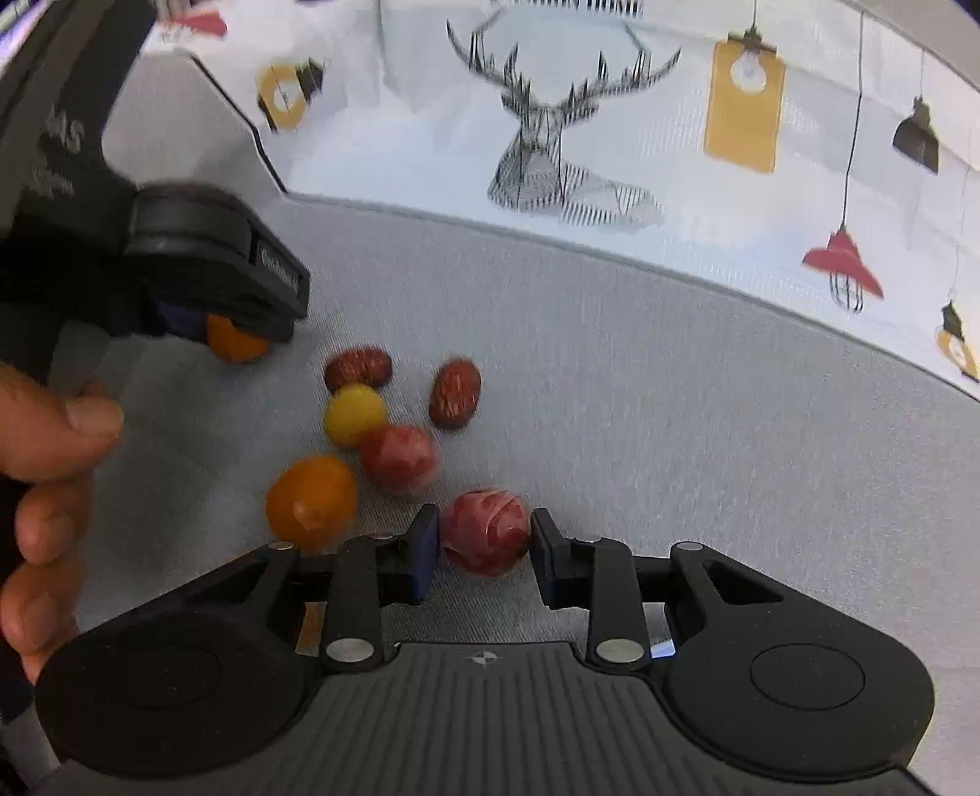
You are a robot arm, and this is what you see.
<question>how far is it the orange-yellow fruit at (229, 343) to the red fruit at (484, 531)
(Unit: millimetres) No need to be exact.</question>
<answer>That's roughly 156 millimetres.</answer>
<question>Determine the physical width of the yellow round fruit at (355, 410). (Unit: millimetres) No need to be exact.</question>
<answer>Close to 28 millimetres.</answer>
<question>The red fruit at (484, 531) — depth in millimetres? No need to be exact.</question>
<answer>Depth: 126 millimetres.</answer>
